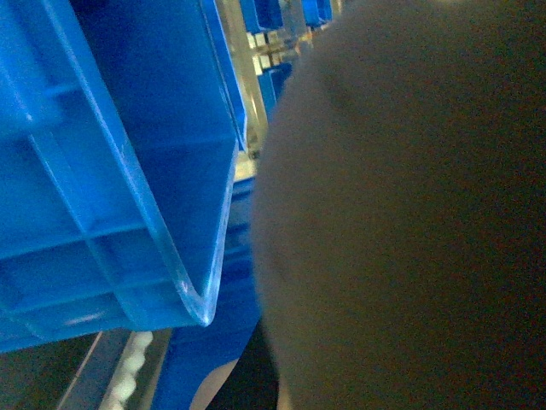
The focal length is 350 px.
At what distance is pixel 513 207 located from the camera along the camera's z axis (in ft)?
0.150

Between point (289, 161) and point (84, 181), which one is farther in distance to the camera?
point (84, 181)

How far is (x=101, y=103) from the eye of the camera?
11.4 cm

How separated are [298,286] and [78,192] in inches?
3.84

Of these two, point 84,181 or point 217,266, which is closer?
point 84,181

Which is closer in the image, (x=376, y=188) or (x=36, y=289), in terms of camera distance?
(x=376, y=188)

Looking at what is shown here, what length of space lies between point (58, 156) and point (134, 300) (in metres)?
0.069

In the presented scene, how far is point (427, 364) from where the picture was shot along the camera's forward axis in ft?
0.161

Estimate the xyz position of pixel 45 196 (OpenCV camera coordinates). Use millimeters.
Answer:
(-82, -5, 120)

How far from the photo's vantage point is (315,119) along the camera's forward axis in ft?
0.205

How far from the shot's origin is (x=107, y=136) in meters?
0.118

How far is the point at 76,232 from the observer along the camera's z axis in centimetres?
12.5

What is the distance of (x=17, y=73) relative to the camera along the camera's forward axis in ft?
0.303

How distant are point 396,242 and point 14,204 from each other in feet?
0.422

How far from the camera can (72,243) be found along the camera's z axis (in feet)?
0.422

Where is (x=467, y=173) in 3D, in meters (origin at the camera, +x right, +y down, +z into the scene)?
(0.026, -0.005, 0.047)

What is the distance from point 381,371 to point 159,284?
119mm

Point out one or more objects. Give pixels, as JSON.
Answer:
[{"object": "tray", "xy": [184, 175]}]
